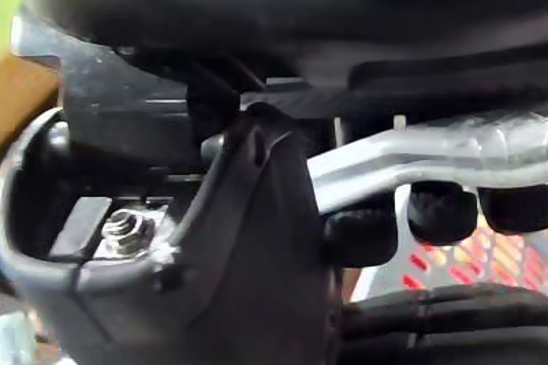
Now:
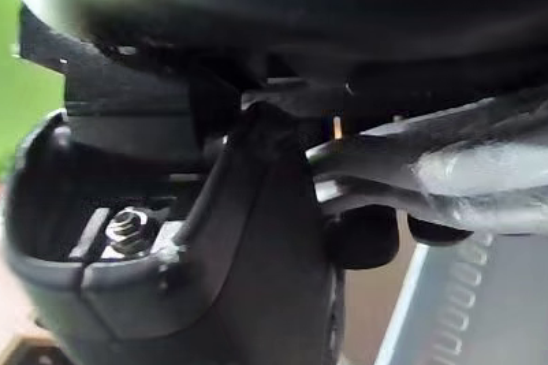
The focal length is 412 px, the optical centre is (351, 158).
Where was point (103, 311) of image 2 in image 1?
on the gripper
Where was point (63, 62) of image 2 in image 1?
on the gripper
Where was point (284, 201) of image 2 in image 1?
on the gripper
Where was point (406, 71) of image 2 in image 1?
on the gripper
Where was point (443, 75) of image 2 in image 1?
on the gripper
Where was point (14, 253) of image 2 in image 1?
on the gripper
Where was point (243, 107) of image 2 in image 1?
on the gripper
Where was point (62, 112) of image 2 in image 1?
on the gripper
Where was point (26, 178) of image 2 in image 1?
on the gripper
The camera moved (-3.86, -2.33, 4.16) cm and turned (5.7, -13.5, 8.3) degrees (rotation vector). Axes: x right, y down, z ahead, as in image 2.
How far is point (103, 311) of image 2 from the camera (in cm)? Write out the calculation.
Match in image 1: it moves with the camera, so can't triangulate
Estimated depth ≈ 5.3 cm
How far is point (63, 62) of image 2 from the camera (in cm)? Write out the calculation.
Match in image 1: it moves with the camera, so can't triangulate
Estimated depth ≈ 6.4 cm
